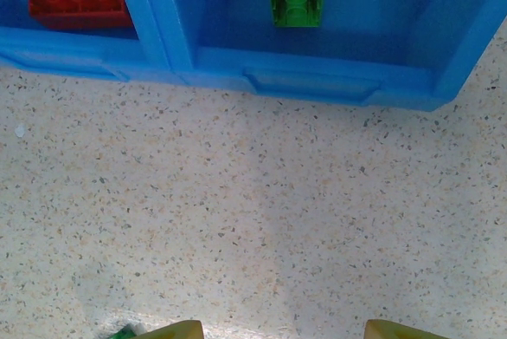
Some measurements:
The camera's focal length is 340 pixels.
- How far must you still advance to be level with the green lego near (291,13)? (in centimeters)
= 17.9
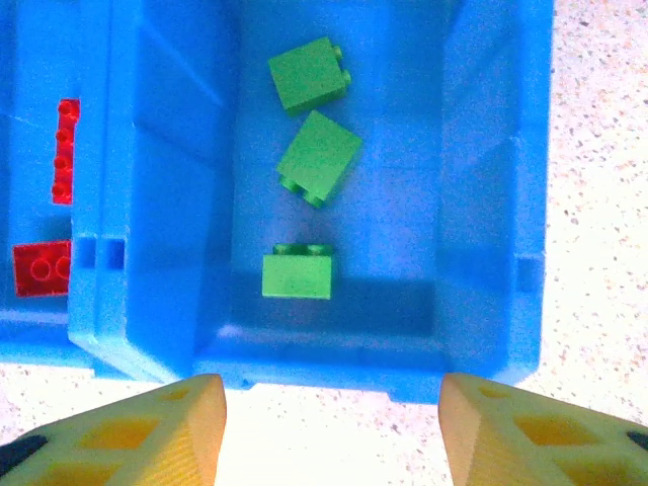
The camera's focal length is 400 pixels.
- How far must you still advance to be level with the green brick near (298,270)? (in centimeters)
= 8.7
